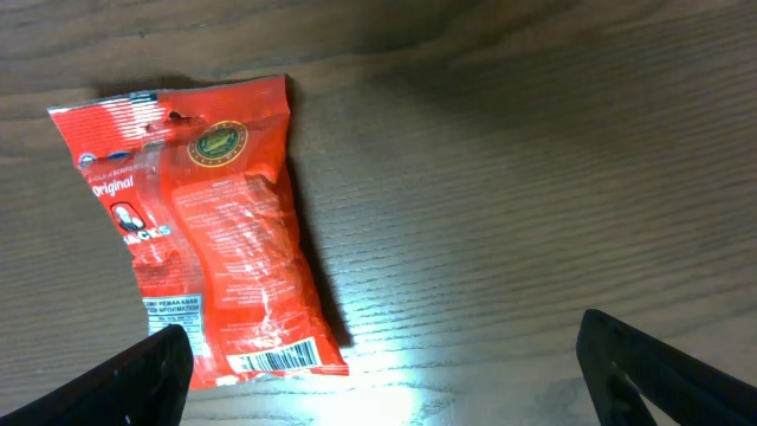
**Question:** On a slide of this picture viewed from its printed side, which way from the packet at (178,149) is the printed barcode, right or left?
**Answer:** right

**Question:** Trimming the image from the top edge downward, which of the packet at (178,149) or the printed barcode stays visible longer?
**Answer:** the printed barcode

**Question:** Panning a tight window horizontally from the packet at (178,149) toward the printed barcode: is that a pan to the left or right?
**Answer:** right

